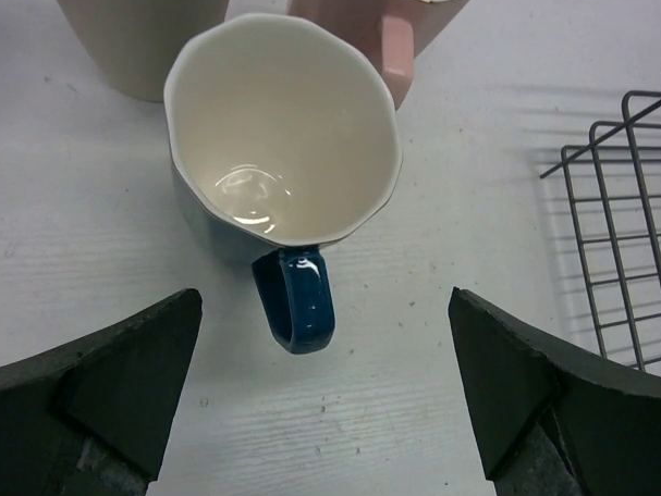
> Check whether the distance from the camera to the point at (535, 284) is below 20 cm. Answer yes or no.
No.
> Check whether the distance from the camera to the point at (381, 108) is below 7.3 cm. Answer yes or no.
No.
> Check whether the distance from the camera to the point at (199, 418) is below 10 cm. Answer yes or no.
No.
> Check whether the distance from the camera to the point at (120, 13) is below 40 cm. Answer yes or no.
Yes.
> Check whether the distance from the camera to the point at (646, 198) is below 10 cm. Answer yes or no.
No.
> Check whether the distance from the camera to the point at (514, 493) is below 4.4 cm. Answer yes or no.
No.
